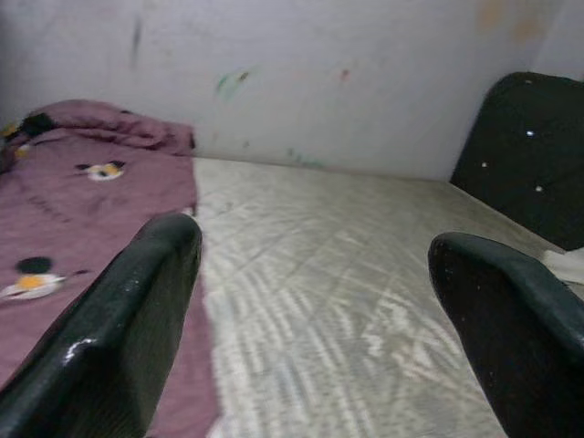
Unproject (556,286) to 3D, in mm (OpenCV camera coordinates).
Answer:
(47, 12, 67)

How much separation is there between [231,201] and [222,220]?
12.9 centimetres

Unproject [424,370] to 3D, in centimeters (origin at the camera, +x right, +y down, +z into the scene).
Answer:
(23.2, 27.0, 66.0)

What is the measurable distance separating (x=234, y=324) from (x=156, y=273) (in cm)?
61.7

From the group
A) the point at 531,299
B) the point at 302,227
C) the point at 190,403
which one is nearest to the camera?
the point at 531,299

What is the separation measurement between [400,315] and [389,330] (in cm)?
6.7

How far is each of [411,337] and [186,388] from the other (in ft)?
1.45

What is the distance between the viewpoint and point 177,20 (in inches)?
46.08

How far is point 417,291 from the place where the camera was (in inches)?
34.66

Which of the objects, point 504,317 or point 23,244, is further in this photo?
point 23,244

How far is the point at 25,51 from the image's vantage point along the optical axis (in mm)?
1073

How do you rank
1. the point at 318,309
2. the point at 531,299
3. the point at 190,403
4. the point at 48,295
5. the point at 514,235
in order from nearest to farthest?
the point at 531,299
the point at 190,403
the point at 48,295
the point at 318,309
the point at 514,235

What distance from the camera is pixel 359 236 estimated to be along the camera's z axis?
1.07 metres

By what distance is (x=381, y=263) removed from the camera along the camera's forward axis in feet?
3.17

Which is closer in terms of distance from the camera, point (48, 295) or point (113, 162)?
point (48, 295)

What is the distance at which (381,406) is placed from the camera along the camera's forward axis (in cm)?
57.0

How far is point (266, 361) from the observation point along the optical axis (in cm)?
59.9

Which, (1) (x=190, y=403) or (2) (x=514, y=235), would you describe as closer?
(1) (x=190, y=403)

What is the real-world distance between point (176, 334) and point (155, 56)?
4.274 ft

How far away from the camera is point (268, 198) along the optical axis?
1173 millimetres

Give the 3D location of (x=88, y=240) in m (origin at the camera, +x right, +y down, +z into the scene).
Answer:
(-0.417, 0.044, 0.749)

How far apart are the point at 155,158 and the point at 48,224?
440 mm

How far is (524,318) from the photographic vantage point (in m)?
0.07
